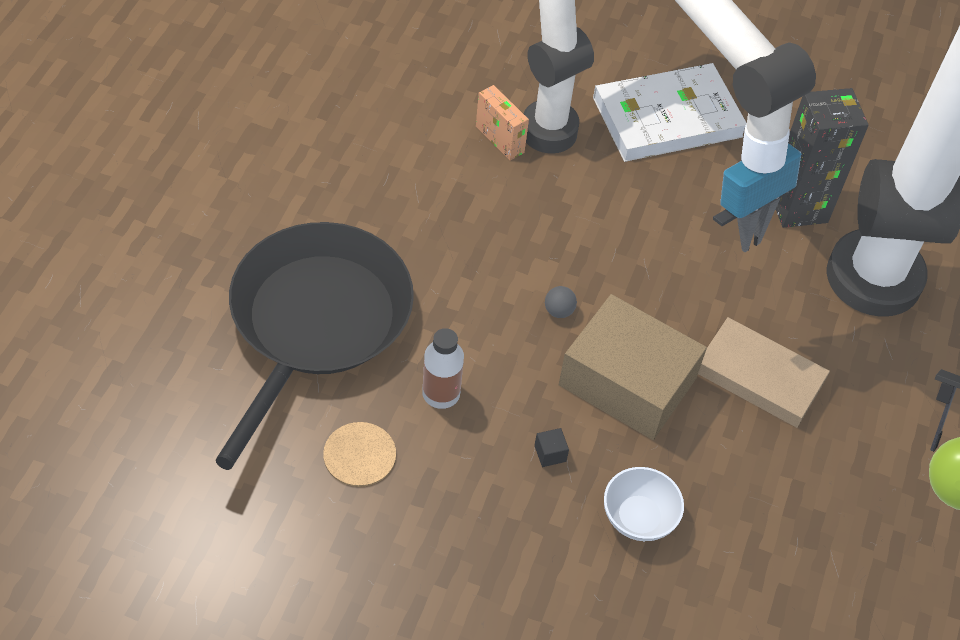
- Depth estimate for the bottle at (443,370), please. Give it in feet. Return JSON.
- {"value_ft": 5.8}
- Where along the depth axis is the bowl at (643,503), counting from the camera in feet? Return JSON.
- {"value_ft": 5.9}
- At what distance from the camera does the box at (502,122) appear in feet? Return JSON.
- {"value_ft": 6.8}
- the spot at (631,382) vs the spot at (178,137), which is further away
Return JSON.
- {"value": "spot at (178,137)"}
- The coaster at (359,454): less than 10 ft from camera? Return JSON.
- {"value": true}
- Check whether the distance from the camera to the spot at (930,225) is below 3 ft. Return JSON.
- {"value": false}
